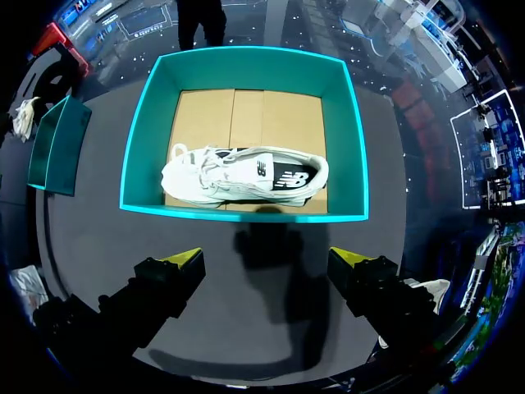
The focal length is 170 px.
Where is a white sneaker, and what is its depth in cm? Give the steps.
Pixel: (208, 176)
Edges: (244, 199), (245, 148)
Span in the image = √((245 - 244)² + (199 - 148)²) = 51 px
True span ≈ 7.5 cm
Depth = focal length · true span / span in the image = 170 · 7.5 / 51 = 25.0 cm
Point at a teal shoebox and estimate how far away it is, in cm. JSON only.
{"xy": [225, 67], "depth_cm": 28.7}
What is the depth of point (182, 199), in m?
0.279
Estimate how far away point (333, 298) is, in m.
0.338
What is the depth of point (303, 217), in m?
0.211
